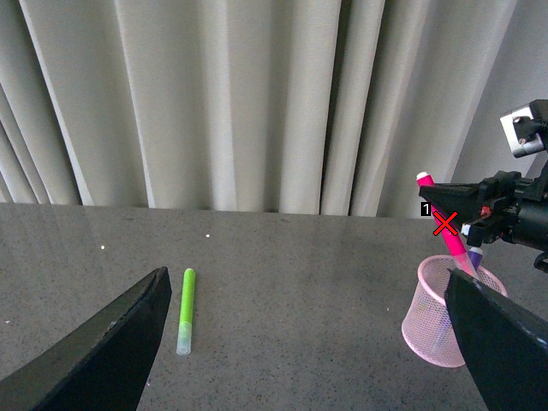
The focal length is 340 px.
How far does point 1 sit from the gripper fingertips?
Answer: ~0.285 meters
